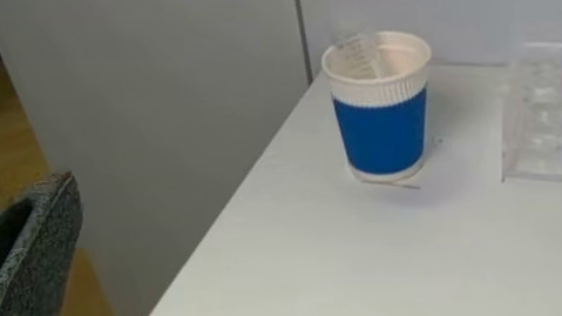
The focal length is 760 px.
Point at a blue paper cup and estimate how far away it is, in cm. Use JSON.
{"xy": [378, 94], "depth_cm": 53.6}
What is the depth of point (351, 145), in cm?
57.8
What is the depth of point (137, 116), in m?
0.944
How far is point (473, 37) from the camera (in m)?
0.711
